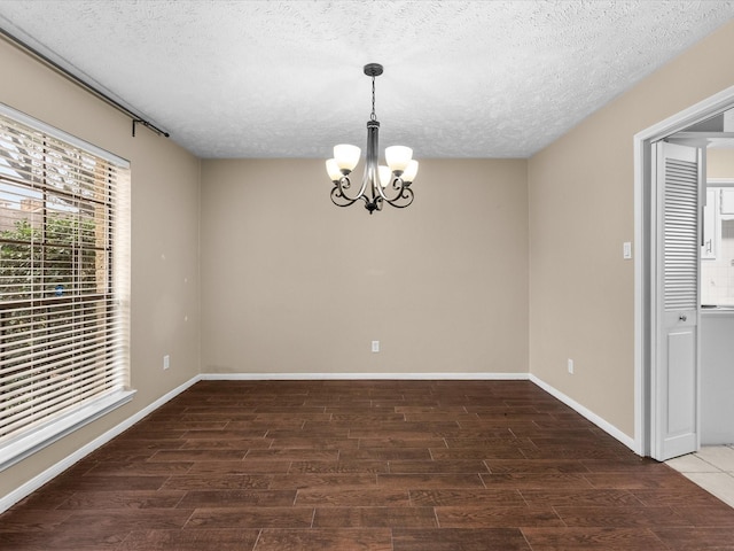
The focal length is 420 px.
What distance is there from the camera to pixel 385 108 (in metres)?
3.15

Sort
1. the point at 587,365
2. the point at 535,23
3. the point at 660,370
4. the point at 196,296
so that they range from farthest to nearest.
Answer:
the point at 196,296, the point at 587,365, the point at 660,370, the point at 535,23

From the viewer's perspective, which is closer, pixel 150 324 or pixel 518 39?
pixel 518 39

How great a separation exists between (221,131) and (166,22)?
1.61 meters

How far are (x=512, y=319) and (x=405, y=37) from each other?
327cm

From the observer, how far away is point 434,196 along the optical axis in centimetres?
457

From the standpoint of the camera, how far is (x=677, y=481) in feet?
7.90

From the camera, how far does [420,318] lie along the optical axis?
15.1ft

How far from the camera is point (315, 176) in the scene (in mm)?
4551

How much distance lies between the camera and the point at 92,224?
2.91 meters

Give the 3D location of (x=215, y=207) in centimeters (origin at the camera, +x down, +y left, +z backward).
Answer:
(-74, 165, -457)

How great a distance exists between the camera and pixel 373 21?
2.05 m

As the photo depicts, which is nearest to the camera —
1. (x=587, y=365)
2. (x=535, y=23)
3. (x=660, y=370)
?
(x=535, y=23)

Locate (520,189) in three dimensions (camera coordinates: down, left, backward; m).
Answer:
(-0.93, -1.67, -4.59)

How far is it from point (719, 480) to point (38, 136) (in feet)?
14.4

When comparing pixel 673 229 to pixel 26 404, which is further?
pixel 673 229

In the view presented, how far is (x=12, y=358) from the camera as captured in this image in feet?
7.27

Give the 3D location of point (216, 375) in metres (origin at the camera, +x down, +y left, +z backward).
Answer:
(1.09, 1.65, -4.59)

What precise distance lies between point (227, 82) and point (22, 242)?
1507 millimetres

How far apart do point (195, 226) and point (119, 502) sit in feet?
9.48

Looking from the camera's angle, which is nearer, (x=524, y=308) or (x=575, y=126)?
(x=575, y=126)

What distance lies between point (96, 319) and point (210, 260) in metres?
1.79

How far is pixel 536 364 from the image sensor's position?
4434mm
